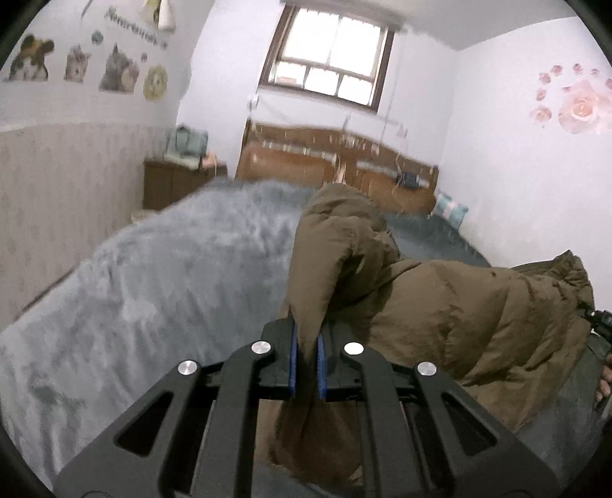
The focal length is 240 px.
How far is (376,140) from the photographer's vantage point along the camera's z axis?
76.76 inches

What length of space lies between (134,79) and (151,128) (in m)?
0.515

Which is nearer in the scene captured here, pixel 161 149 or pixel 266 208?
pixel 266 208

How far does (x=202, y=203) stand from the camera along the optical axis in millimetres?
1134

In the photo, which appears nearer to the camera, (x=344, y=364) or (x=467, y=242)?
(x=344, y=364)

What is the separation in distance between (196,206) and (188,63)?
1.776m

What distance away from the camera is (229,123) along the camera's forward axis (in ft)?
6.236

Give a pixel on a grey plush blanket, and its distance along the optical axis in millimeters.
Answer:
[161, 284], 504 millimeters

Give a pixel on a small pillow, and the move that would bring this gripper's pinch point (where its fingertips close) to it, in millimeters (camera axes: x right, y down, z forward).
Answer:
(451,211), offset (1189, -322, 1514)

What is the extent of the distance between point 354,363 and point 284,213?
3.965 ft

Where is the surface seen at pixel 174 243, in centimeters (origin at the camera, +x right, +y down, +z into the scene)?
(-42.7, -1.1, 69.9)

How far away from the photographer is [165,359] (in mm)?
328

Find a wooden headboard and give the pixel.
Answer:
[337, 169]

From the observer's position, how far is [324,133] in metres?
1.910

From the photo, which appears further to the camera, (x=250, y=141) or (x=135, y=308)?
(x=250, y=141)

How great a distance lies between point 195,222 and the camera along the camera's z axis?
2.954ft

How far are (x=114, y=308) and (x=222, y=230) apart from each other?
1.855 feet

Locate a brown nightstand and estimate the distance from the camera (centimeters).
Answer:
(172, 184), 166.1 centimeters

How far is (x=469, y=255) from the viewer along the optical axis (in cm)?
130.8

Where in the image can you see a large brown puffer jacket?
(451,310)

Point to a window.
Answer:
[325, 65]

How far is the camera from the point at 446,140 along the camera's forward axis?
1898 mm

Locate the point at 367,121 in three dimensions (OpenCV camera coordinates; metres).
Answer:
(0.572, -1.138, 1.898)
